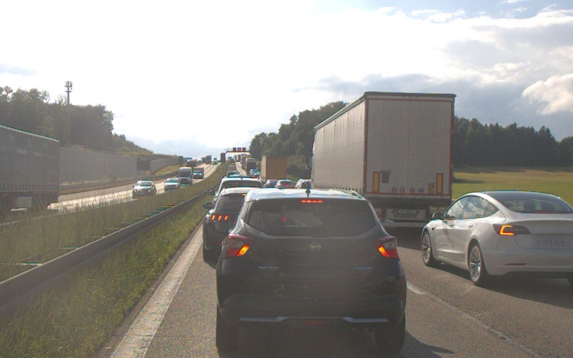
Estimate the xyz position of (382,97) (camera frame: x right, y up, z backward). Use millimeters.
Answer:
(2742, 2205, -22313)

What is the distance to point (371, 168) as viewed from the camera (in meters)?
22.2

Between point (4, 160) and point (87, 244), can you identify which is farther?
point (4, 160)

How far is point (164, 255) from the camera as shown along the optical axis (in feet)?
49.1

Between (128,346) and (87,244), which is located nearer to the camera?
(128,346)

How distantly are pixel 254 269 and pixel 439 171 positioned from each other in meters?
16.5

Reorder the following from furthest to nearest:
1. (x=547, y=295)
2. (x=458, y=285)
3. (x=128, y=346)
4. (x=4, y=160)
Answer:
(x=4, y=160) > (x=458, y=285) > (x=547, y=295) > (x=128, y=346)

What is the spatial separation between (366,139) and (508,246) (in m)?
10.5

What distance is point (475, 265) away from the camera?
41.2ft

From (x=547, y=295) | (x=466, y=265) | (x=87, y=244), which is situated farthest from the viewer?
(x=466, y=265)

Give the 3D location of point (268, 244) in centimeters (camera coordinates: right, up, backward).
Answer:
(-16, -54, -669)

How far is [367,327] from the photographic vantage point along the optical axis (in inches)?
267

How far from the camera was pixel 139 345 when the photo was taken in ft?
23.9

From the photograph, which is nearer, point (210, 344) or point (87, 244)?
point (210, 344)

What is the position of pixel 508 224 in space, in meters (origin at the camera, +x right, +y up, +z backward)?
(3.32, -0.64, -11.76)

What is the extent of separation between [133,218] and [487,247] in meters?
6.87

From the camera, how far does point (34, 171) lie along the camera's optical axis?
40663 mm

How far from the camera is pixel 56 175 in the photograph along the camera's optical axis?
45.2m

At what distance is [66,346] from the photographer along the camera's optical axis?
6.66 metres

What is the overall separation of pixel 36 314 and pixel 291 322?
2167mm

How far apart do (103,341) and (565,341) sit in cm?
457

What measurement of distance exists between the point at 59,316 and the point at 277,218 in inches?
82.0

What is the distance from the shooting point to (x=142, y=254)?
1261cm
